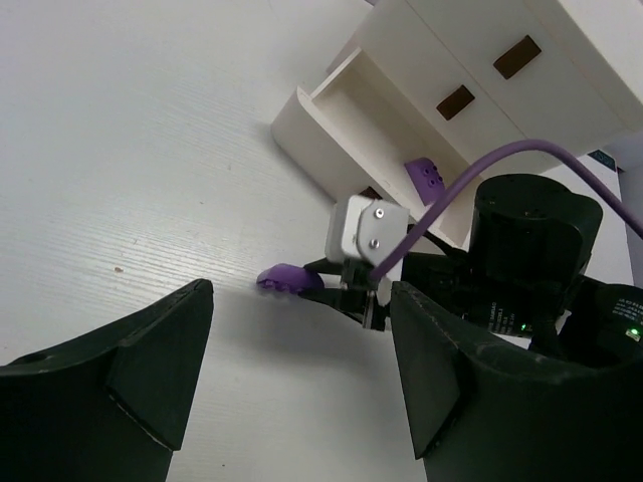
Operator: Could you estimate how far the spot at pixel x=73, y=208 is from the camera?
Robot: Roughly 34.7 cm.
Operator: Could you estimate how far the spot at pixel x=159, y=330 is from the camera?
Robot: Roughly 10.1 cm.
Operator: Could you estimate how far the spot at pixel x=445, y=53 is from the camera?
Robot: Roughly 40.1 cm.
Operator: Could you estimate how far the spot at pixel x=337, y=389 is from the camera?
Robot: Roughly 41.4 cm.
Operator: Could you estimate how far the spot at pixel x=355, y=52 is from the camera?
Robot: Roughly 44.6 cm.
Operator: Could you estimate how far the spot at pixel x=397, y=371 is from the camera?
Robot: Roughly 45.2 cm.
